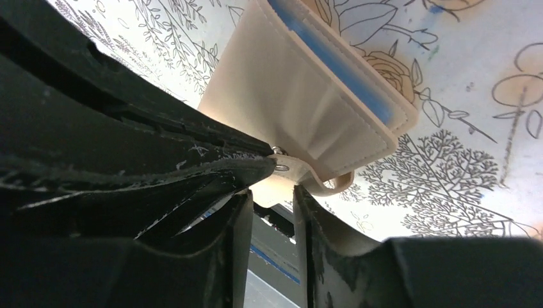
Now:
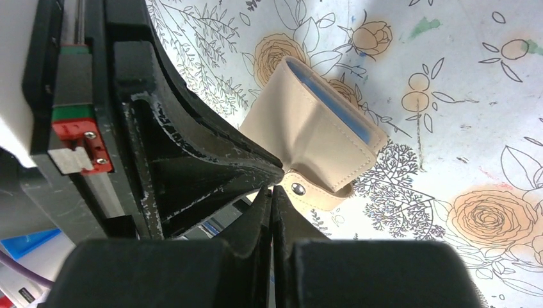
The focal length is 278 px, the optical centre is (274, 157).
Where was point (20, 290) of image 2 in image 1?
hidden
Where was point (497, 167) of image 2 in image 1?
out of view
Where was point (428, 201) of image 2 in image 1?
[501, 222]
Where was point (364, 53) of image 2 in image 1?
[438, 7]
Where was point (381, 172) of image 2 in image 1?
[436, 182]
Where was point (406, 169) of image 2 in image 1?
[477, 182]
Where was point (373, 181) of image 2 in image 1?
[421, 191]
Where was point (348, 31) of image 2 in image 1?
out of view
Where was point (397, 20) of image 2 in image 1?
out of view
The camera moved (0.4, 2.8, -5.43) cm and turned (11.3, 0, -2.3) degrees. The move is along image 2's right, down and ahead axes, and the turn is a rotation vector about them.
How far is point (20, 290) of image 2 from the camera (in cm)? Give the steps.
In image 1: hidden, so can't triangulate
Depth: about 49.5 cm
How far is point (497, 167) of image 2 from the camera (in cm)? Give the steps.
In image 1: out of view, so can't triangulate
Depth: about 13.6 cm
